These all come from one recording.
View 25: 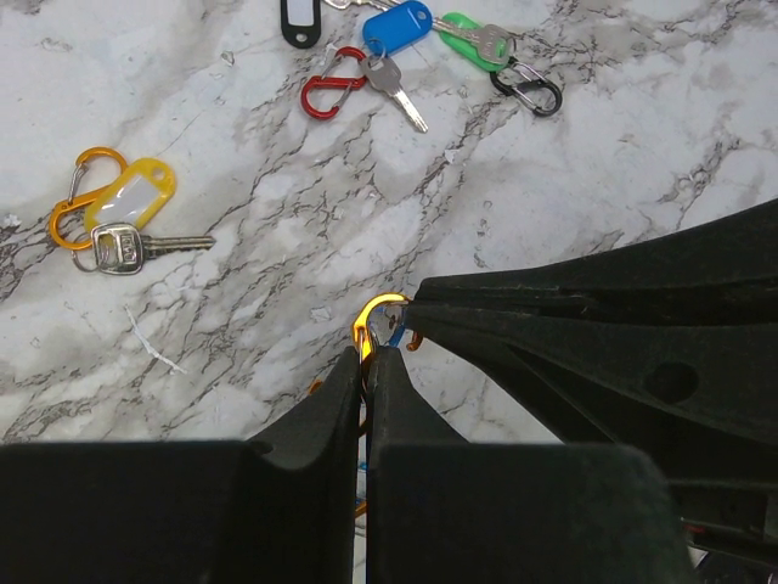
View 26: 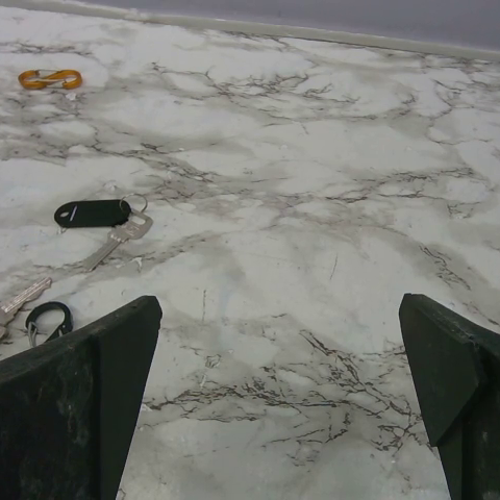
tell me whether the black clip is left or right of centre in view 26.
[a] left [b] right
[a]
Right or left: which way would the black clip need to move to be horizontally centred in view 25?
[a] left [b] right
[a]
